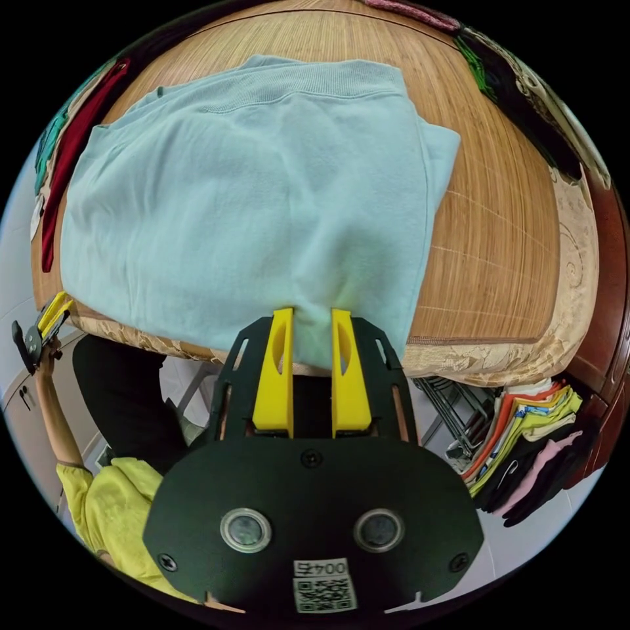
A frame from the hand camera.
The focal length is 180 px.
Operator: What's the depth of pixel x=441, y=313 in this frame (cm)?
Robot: Around 25.0 cm.
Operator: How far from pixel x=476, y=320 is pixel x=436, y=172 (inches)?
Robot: 10.0 in or so.
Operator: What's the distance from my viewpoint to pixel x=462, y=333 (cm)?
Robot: Close to 26.4 cm.
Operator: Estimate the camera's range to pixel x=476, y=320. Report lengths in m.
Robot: 0.257 m or so.
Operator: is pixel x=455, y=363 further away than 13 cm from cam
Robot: Yes
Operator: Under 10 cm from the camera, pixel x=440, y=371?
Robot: No
